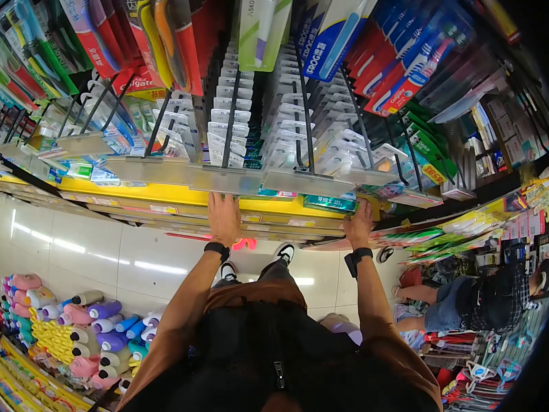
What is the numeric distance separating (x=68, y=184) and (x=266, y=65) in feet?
2.403

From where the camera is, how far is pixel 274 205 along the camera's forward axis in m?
0.597

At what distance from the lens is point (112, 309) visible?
899 mm

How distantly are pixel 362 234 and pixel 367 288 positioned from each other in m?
0.152

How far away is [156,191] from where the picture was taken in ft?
1.755

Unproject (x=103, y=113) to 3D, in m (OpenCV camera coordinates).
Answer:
(-0.333, -0.186, 0.286)

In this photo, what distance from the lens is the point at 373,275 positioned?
0.448m

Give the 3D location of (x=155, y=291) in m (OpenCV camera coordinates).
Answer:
(-0.745, 0.559, 1.113)

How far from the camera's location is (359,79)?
23.7cm

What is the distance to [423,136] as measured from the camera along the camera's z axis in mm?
328

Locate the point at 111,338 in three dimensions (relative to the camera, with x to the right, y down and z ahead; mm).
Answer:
(-911, 796, 762)

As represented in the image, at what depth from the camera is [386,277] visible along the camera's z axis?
1.456m

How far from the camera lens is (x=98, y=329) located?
0.707m

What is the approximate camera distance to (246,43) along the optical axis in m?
0.166
